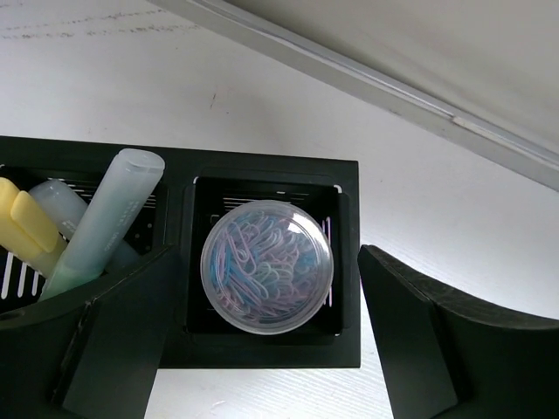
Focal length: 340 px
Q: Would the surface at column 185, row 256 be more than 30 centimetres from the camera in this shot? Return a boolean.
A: false
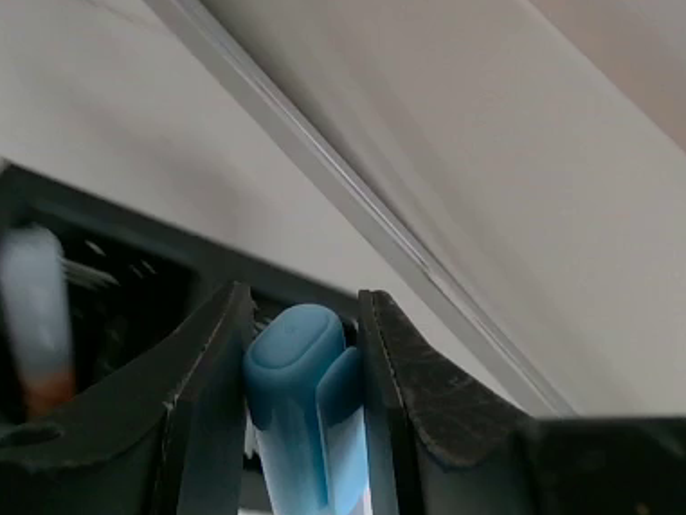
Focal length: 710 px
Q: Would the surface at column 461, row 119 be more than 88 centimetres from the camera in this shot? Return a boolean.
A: false
